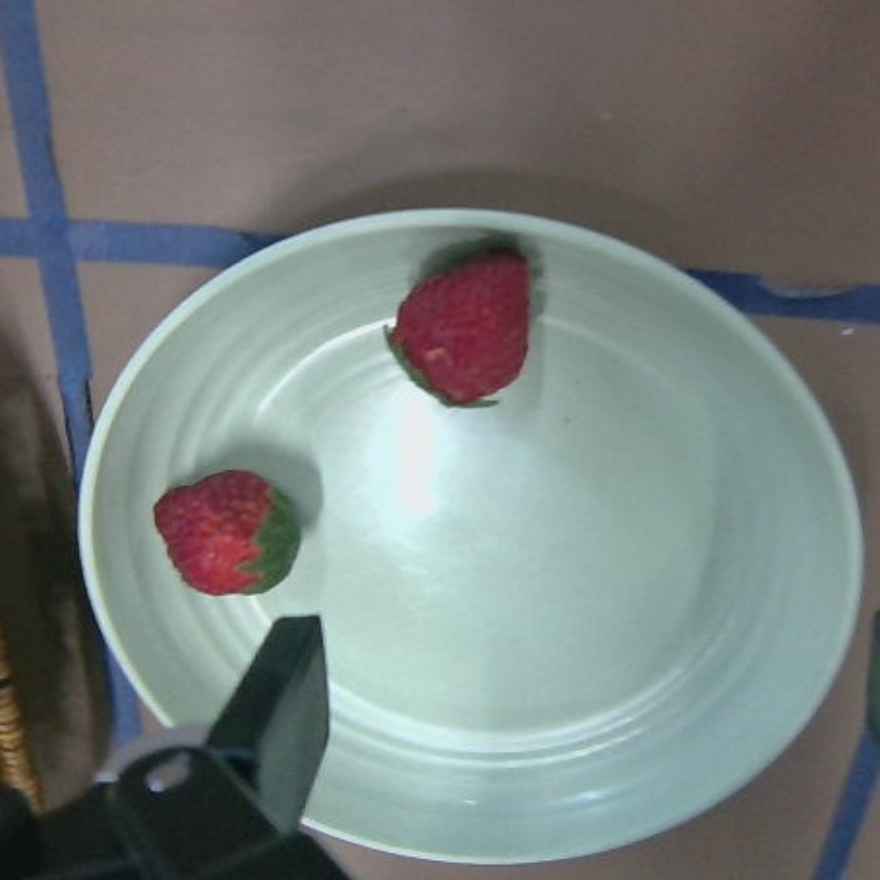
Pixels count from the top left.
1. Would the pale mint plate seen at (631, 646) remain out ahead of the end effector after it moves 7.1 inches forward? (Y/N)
N
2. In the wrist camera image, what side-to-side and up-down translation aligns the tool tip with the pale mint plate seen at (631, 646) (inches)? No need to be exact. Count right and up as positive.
[1, -2]
